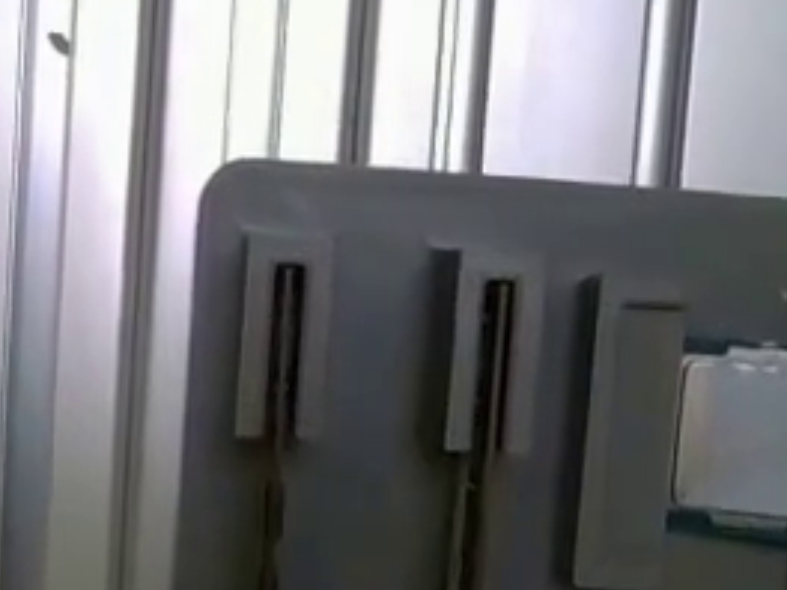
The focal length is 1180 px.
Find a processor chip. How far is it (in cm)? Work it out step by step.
Pixel: (770, 418)
Edge pixels: (760, 538), (779, 345)
Span in the image = sqrt((779 - 760)^2 + (538 - 345)^2) = 194 px
Actual span: about 3.6 cm
Distance = focal length * actual span / span in the image = 1180 * 3.6 / 194 = 21.9 cm
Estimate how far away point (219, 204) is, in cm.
21.9
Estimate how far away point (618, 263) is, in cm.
22.0
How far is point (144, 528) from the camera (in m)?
0.232
